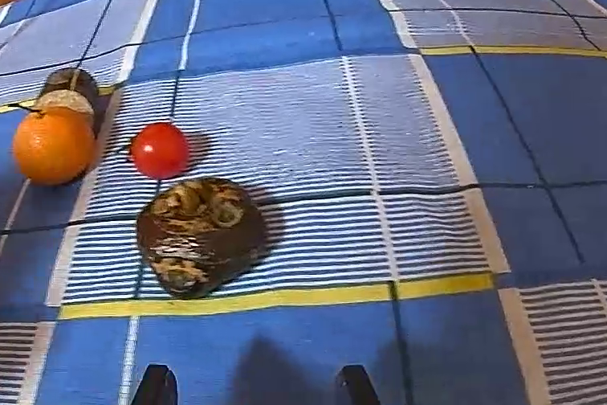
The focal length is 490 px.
Does moving the red tomato @ (160, 151) to the image centre require increasing its x-coordinate?
yes

If I flick the red tomato @ (160, 151) sideways toward whichever left-or-right border of the image is farthest, does it go left or right?
right

